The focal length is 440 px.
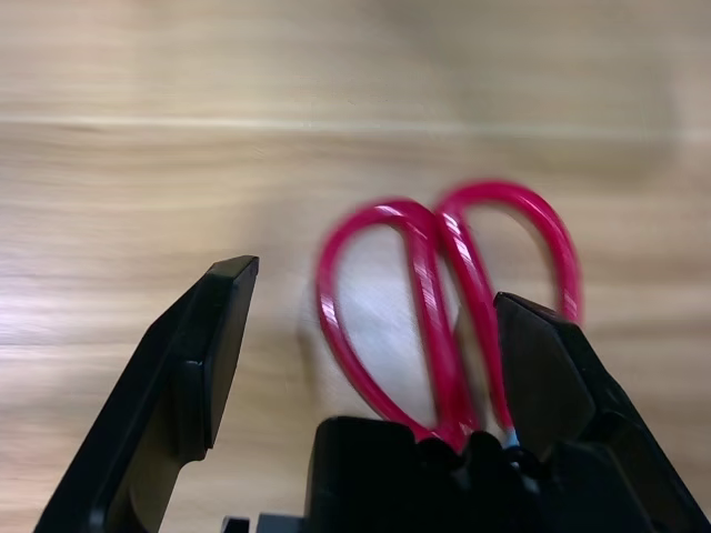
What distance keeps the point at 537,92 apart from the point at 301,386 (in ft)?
0.442

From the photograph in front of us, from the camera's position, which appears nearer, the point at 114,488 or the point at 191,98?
the point at 114,488

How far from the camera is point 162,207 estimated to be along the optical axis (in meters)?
0.150

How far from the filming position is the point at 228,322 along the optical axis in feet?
0.302

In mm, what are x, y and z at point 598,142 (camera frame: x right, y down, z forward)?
(90, -46, 157)

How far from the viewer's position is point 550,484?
67 millimetres

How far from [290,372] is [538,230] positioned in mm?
95

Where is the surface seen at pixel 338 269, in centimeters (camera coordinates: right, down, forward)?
(-0.4, 0.0, 14.6)

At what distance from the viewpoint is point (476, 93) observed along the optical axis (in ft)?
0.527

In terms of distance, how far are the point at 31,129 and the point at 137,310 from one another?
0.257 ft

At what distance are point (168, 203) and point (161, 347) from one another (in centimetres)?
8.4

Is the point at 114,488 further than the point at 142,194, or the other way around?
the point at 142,194

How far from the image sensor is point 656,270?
14.8 centimetres

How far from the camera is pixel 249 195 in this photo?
151 mm

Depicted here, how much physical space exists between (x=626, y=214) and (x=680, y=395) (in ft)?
0.203

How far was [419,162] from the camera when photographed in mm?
154

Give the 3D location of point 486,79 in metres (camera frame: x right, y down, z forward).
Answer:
(0.050, -0.071, 0.162)

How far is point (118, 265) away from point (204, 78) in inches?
2.93

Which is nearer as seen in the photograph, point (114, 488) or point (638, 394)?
point (114, 488)

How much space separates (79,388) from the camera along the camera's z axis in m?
0.137

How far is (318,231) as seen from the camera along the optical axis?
5.83 inches
